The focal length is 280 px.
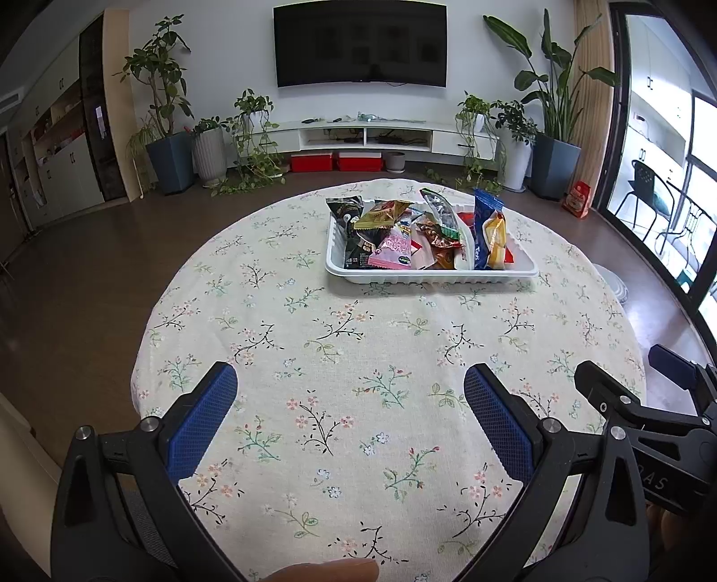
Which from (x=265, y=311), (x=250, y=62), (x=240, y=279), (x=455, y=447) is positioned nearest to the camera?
(x=455, y=447)

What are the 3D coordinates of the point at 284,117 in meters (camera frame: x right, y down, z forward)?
(-0.542, -1.412, 1.943)

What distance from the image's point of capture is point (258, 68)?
1.622 metres

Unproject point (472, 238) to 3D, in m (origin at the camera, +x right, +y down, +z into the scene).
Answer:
(0.164, -0.064, 0.337)

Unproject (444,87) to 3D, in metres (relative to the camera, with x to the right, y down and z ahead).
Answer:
(0.755, -1.592, 1.684)

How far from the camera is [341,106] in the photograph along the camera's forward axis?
189.6 centimetres

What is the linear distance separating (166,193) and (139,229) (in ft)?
1.986

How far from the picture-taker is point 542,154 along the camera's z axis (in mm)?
1638

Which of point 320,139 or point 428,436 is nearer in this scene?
point 428,436

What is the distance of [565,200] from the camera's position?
1715 mm

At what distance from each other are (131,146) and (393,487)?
309.0cm

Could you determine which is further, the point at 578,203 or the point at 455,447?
the point at 578,203

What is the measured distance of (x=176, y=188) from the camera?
6.558 ft

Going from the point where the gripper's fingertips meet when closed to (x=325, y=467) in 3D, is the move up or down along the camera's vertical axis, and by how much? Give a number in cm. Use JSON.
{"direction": "down", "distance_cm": 9.6}

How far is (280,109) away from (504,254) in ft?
7.447

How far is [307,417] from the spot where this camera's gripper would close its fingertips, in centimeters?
10.5

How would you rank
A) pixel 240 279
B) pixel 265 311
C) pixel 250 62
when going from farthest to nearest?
pixel 250 62
pixel 240 279
pixel 265 311

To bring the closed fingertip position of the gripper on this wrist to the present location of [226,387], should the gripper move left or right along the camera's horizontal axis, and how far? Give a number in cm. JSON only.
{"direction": "left", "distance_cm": 4.9}

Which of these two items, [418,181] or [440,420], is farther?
[418,181]

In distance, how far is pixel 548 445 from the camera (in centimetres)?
5.3

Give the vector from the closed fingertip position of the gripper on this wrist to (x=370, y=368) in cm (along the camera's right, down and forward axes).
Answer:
(1.9, 3.7, 10.7)

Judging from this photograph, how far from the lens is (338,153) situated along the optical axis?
2066 mm

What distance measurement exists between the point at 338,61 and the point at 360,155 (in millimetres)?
826

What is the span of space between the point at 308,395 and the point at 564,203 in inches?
98.49

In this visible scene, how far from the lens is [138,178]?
6.675ft

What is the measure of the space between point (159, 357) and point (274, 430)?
0.517ft

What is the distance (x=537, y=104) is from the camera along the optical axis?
1.550m
